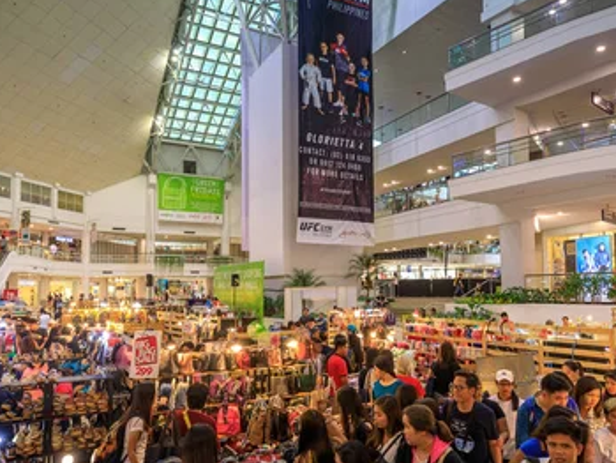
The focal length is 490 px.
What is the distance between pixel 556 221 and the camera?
18.2 metres

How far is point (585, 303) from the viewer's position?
476 inches

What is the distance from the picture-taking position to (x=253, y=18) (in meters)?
25.1

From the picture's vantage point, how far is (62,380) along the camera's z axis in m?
5.39

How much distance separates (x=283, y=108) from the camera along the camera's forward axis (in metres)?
19.8

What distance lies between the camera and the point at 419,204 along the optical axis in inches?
803

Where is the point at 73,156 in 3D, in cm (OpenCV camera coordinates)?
(-1315, -419, 2914)

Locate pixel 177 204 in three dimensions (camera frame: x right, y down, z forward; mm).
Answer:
(-8882, -1832, 34816)

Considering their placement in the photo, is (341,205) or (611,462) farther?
(341,205)

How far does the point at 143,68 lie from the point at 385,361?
25709mm

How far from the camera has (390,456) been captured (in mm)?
2940

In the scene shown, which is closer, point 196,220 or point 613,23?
point 613,23

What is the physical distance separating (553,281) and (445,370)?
1032cm

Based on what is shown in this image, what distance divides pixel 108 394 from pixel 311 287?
1288 centimetres

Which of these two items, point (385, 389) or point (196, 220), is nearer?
point (385, 389)

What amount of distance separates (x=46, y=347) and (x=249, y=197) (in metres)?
12.2

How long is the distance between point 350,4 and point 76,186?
22.1 meters

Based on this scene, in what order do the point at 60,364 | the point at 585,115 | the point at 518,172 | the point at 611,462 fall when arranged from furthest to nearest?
1. the point at 585,115
2. the point at 518,172
3. the point at 60,364
4. the point at 611,462

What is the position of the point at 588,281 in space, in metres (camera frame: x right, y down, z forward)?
(7.37, 1.32, 12.22)

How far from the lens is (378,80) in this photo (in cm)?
2507

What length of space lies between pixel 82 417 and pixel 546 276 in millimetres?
12861

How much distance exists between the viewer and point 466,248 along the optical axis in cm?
2785

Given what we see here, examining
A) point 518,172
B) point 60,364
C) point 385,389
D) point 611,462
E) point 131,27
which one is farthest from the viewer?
point 131,27
